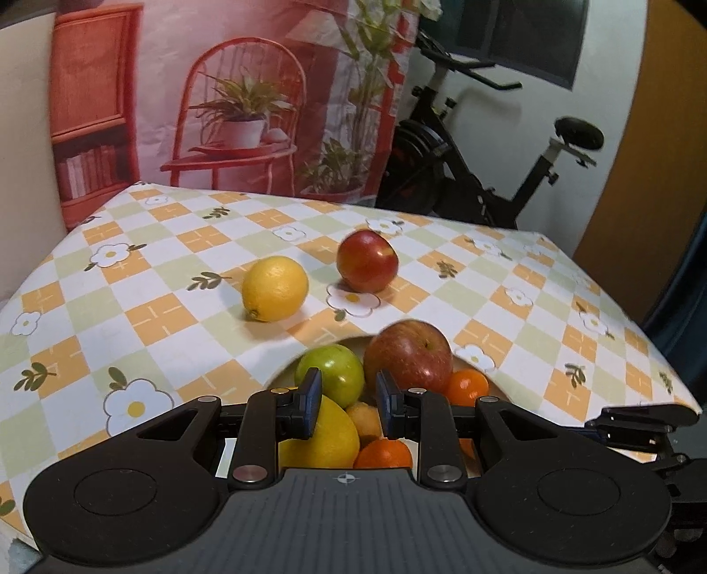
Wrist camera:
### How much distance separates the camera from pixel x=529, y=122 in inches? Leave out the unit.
45.6

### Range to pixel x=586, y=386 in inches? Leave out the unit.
11.1

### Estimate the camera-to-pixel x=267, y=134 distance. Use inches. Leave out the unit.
34.6

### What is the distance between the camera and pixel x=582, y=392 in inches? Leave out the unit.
10.7

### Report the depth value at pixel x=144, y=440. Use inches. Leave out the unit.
2.6

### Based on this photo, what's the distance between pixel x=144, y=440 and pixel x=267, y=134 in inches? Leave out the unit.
38.7

